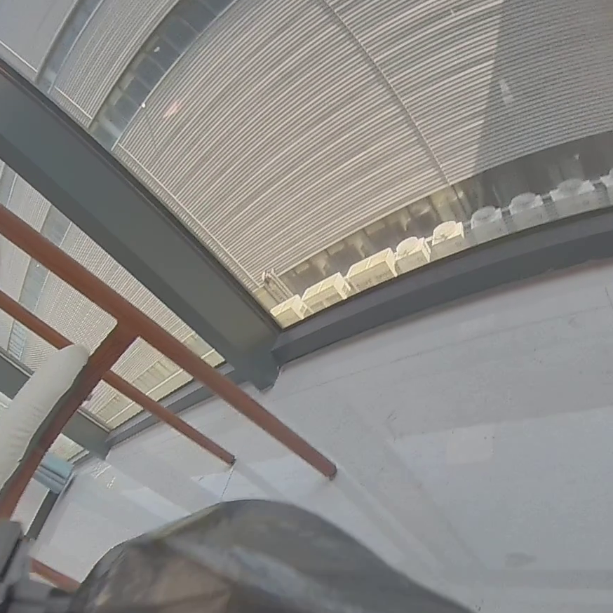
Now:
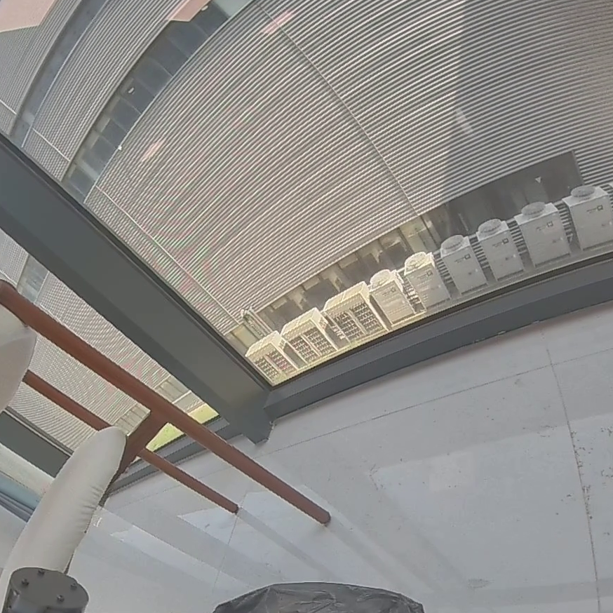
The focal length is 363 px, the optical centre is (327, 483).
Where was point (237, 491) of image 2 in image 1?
[235, 441]
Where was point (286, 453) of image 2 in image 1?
[292, 399]
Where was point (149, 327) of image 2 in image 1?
[145, 254]
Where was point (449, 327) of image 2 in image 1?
[483, 262]
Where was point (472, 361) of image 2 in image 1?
[514, 300]
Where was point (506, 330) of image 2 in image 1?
[554, 268]
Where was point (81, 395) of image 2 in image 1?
[79, 340]
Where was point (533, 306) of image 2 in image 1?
[588, 240]
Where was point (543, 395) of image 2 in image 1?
[602, 338]
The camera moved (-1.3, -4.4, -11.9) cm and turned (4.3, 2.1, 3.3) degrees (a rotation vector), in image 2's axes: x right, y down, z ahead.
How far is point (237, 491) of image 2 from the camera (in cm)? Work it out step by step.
Match in image 1: (235, 441)
Lens distortion: small
Without the rotation = (235, 441) rotated by (-4.3, -2.1, -3.3) degrees = (220, 474)
Shift in x = 220 - 237 = -17 px
Pixels from centre = 220 - 327 = -107 px
Depth = (focal length · move right - pixels from centre · move ahead) / shift = (363 · (-1.3) - (-107) · (-11.9)) / (-17) = (-471.9 - 1273.3) / (-17) = -1745.2 / (-17) = 102.7 cm
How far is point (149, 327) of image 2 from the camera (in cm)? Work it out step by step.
Match in image 1: (145, 254)
Lens distortion: too large to triangulate
Depth ≈ 80.8 cm
